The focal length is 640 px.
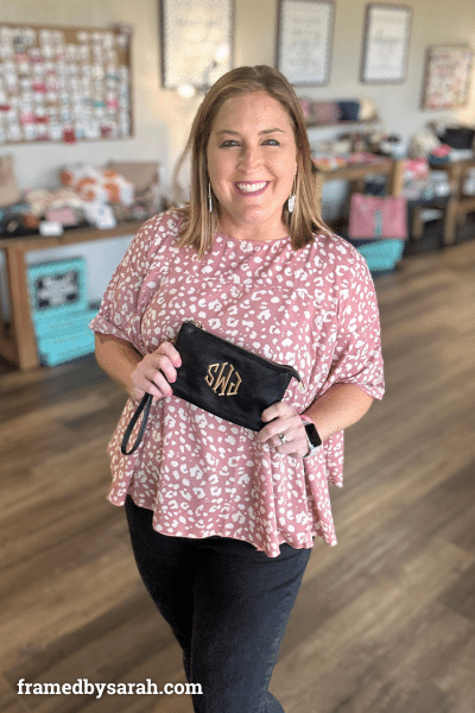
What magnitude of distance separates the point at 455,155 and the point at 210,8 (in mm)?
3259

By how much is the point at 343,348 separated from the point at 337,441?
209 mm

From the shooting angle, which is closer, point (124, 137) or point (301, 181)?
point (301, 181)

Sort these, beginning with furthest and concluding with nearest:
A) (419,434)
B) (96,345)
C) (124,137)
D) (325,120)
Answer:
(325,120)
(124,137)
(419,434)
(96,345)

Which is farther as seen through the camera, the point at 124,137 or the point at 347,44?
the point at 347,44

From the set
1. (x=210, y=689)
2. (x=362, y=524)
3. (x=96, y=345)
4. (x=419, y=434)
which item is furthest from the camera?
(x=419, y=434)

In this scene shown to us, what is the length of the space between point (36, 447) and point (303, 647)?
5.02 feet

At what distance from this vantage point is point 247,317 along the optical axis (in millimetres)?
1142

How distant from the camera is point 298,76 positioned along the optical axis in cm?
522

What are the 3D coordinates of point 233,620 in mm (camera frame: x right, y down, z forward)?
(-7, 472, 1136)

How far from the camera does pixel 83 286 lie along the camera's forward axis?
388cm

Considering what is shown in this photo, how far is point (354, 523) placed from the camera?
8.00 ft

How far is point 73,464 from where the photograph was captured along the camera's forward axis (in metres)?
2.73

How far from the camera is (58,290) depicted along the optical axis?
3738mm

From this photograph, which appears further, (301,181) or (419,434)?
(419,434)

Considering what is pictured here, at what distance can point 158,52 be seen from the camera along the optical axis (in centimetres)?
418

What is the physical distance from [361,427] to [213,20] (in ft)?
9.90

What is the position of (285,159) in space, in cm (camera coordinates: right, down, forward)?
(9, -37, 119)

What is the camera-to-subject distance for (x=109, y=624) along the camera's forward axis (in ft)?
6.37

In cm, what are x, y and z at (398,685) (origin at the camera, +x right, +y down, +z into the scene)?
(45, 91, 176)

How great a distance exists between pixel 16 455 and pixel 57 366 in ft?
3.22

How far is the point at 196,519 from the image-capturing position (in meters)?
1.20

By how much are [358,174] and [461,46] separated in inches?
103
